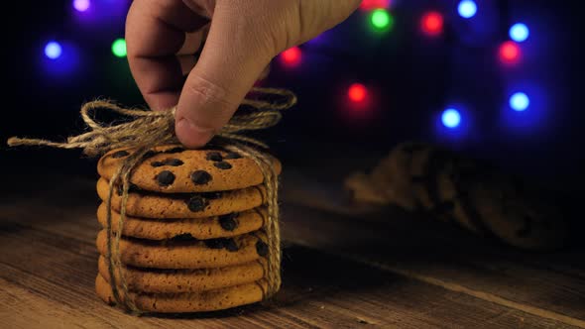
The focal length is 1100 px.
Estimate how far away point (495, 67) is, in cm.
72.3
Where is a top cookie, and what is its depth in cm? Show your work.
Position in the image: (186, 169)
Edge pixels: (97, 165), (280, 171)
Size in the image = √((280 − 97)² + (171 − 165)²) = 183 px
Real size ≈ 7.0 cm
Distance from the camera = focal length × real size / size in the image = 1100 × 7.0 / 183 = 42.1 cm
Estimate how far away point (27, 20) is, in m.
0.759
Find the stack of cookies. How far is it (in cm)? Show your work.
Position in the image: (464, 194)
Edge pixels: (349, 176), (567, 226)
Size in the image = √((567 − 349)² + (226 − 176)²) = 224 px
Real size ≈ 11.8 cm
Distance from the camera = focal length × real size / size in the image = 1100 × 11.8 / 224 = 57.9 cm
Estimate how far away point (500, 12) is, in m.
0.710
